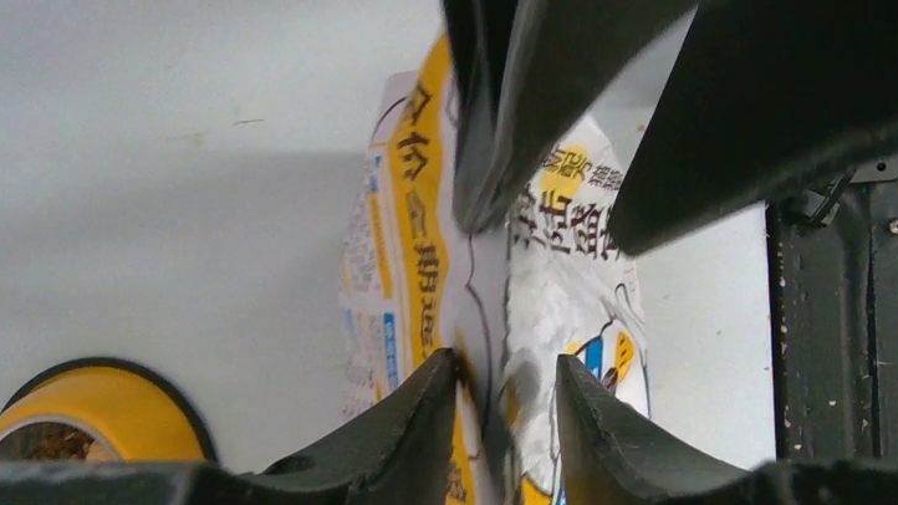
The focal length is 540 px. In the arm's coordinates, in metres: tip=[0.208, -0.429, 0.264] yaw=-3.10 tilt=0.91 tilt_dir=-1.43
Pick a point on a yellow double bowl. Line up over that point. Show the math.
Yellow double bowl: at (105, 397)
Where the gripper would land: (549, 330)
Gap right in the picture ~ -0.344 m
Gap up in the picture ~ -0.051 m
Picture right, in the arm's axes = (cos(yaw), sin(yaw)) = (cos(-3.10), sin(-3.10)) = (-0.999, -0.042)
Picture up, in the arm's axes = (-sin(yaw), cos(yaw)) = (0.042, -0.999)
Move = gap right * picture right + gap up * picture up = -0.344 * (-0.999, -0.042) + (-0.051) * (0.042, -0.999) = (0.342, 0.065) m
New position = tip + move = (0.208, -0.429) + (0.342, 0.065) = (0.550, -0.364) m
Length of the move = sqrt(0.342**2 + 0.065**2) = 0.348 m
Already lined up (within 0.02 m)? 0.348 >= 0.02, so no
